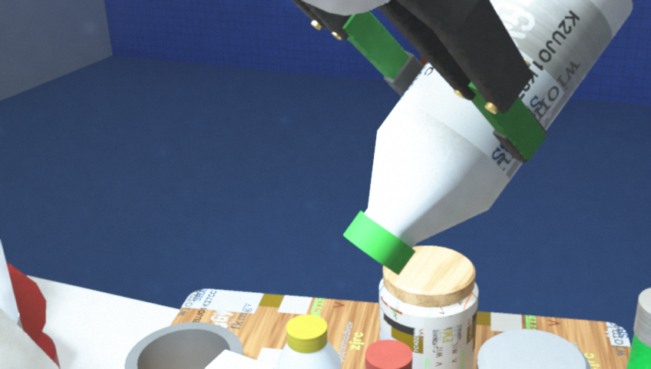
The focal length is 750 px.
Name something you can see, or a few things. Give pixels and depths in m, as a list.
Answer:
- bottle [454,141]: 0.303 m
- jar [431,308]: 0.581 m

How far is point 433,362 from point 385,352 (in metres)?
0.132

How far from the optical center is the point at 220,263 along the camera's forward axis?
2372mm

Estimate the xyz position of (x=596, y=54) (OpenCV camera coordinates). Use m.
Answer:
(0.115, -0.055, 0.319)

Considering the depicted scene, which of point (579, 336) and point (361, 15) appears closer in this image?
point (361, 15)

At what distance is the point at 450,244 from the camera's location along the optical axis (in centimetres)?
243.1

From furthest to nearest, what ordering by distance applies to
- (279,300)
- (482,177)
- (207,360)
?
(279,300), (207,360), (482,177)

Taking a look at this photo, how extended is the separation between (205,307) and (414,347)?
0.855ft

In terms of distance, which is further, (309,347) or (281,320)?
(281,320)

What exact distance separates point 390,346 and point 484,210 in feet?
0.616

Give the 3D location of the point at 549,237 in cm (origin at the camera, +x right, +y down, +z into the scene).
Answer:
(72.7, 17.1, 244.8)

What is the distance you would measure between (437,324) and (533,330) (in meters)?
0.078

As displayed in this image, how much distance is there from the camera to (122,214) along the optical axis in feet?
8.893

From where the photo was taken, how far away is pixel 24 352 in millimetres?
361

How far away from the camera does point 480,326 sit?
0.723 metres

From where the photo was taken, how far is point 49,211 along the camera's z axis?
9.018ft

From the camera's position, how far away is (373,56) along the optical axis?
0.325 m

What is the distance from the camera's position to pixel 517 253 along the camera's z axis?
7.752 feet
